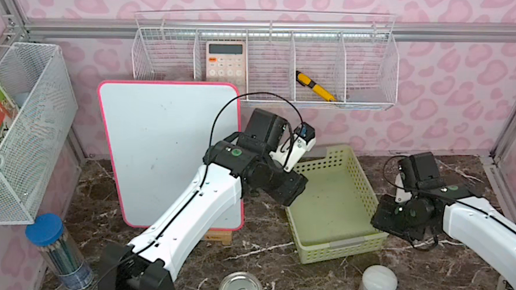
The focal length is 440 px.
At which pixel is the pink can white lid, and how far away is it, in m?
(379, 282), 0.849 m
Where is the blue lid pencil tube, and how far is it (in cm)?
(47, 231), 83.0 cm
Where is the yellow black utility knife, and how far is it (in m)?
(304, 80), 1.010 m
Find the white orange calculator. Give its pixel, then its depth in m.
(225, 59), 0.965 m
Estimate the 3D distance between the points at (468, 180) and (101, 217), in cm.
96.8
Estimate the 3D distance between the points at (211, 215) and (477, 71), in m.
0.823
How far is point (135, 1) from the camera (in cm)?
94.4
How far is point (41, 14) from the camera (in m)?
0.958
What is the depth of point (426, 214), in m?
0.695
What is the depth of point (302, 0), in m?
0.945
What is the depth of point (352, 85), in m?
1.035
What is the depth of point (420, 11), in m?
0.963
